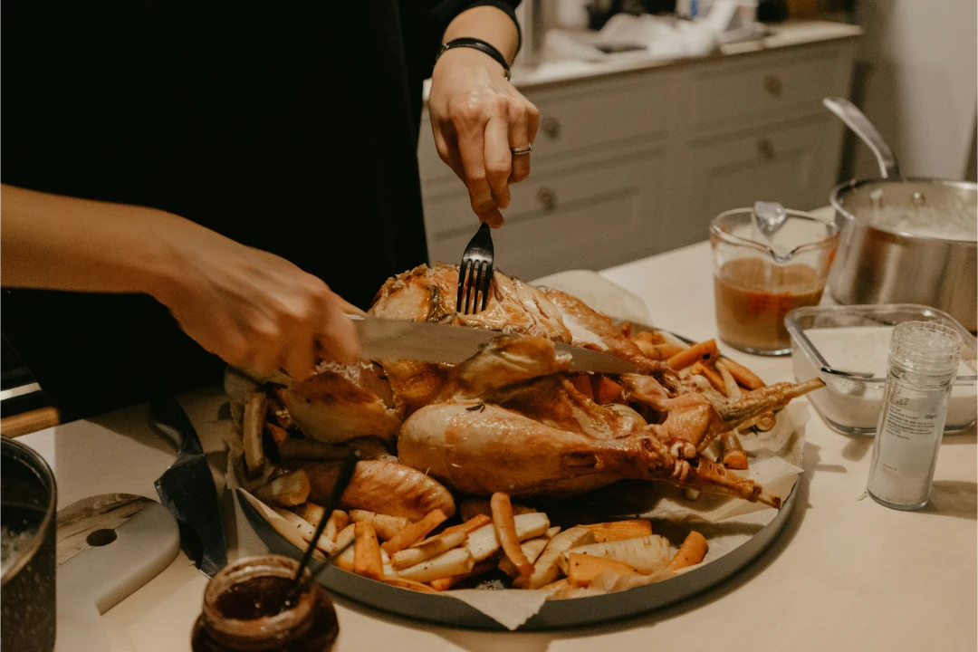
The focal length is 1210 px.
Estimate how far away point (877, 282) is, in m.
1.086
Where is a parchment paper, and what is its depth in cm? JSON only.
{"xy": [616, 496], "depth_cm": 87.3}
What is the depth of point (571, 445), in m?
0.823
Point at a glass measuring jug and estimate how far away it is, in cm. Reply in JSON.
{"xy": [767, 272], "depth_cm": 107.8}
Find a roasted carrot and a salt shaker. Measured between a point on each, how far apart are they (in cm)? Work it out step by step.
Roasted carrot: at (509, 532), depth ≈ 78.0 cm
Salt shaker: at (914, 414), depth ≈ 81.7 cm
Gap across the image ≈ 28.5 cm
Depth gap = 81.7 - 78.0 = 3.7 cm
Total distance = sqrt(gap across the image^2 + depth gap^2) = sqrt(28.5^2 + 3.7^2) = 28.7 cm
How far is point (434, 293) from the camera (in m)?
0.896
